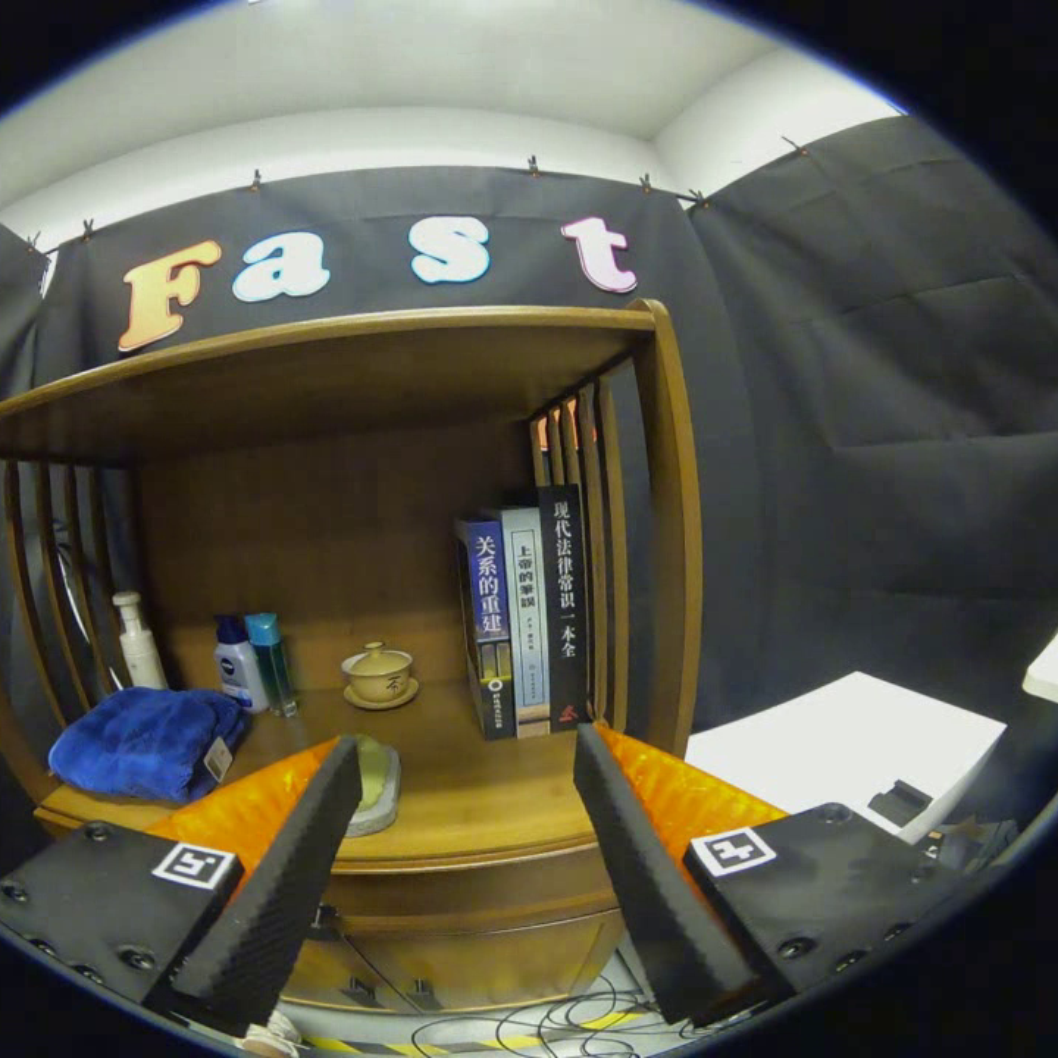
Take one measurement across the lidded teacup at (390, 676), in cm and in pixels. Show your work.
Physical span ≈ 8.9 cm
Opposite edges: (344, 676), (416, 676)
Span in pixels = 416 − 344 = 72 px
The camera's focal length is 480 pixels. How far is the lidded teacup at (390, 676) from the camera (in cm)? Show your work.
Distance = focal length × physical span / span in pixels = 480 × 8.9 / 72 = 59.3 cm
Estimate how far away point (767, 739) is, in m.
0.55
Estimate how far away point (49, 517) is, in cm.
38.6
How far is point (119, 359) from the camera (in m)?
0.87
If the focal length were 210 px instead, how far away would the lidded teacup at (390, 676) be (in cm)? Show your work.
Distance = focal length × physical span / span in pixels = 210 × 8.9 / 72 = 26.0 cm
